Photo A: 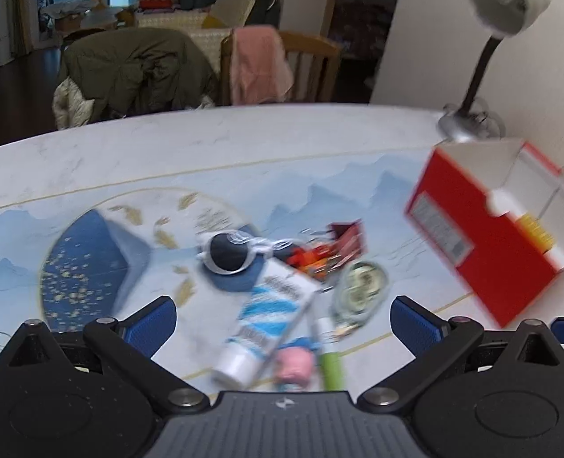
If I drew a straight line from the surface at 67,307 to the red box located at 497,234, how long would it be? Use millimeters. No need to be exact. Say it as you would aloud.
four hundred forty-three millimetres
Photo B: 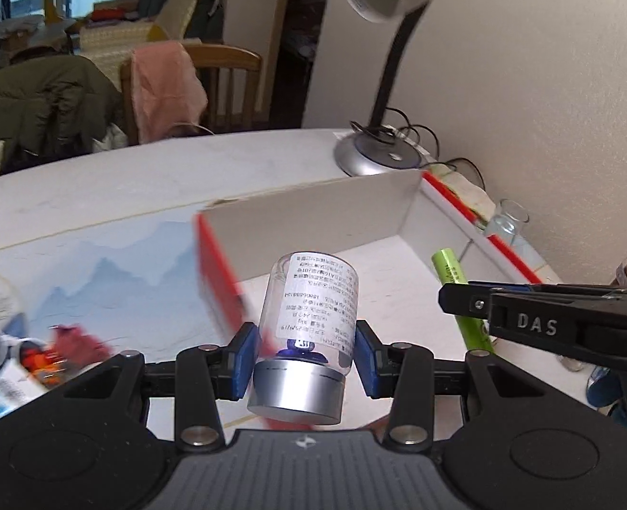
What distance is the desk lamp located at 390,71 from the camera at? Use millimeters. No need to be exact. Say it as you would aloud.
five hundred thirty-nine millimetres
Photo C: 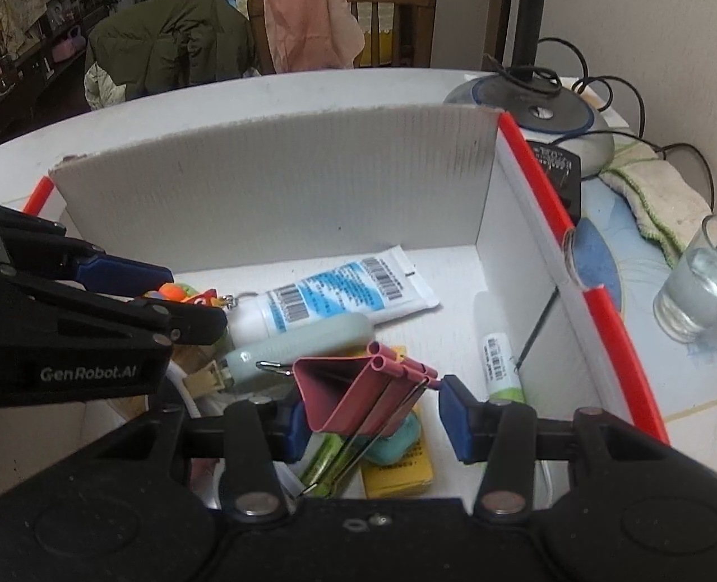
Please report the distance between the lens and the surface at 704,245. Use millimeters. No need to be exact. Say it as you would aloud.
one hundred eighty-seven millimetres
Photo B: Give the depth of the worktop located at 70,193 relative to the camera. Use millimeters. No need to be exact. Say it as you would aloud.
four hundred twenty-nine millimetres
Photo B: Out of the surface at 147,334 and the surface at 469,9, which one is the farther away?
the surface at 469,9
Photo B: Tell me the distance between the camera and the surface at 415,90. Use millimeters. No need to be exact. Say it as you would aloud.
seven hundred sixty-seven millimetres
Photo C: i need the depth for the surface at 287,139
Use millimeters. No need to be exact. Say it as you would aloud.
two hundred sixteen millimetres
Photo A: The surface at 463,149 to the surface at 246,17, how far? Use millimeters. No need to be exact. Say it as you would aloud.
one thousand eight hundred fifty-seven millimetres
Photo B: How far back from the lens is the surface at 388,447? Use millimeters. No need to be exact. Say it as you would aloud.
sixty millimetres
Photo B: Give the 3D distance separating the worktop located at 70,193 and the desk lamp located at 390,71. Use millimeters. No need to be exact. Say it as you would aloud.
five hundred forty-five millimetres
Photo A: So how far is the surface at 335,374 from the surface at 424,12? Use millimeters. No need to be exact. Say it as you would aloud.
one thousand one hundred sixty-four millimetres
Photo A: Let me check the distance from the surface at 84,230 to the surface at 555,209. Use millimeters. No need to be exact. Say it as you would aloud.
seven hundred eight millimetres
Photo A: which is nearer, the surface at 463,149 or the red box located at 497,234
the red box located at 497,234
